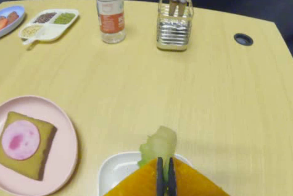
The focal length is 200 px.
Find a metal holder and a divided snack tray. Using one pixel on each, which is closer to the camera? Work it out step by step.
Metal holder: at (175, 23), depth: about 40.9 cm
Divided snack tray: at (48, 23), depth: about 47.3 cm
Depths: 40.9 < 47.3
Answer: metal holder
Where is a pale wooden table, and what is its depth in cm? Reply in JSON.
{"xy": [205, 95], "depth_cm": 36.8}
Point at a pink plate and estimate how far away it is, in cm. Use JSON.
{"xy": [63, 155], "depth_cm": 24.2}
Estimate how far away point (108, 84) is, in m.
0.37
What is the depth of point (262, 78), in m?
0.41
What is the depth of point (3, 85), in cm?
32.6
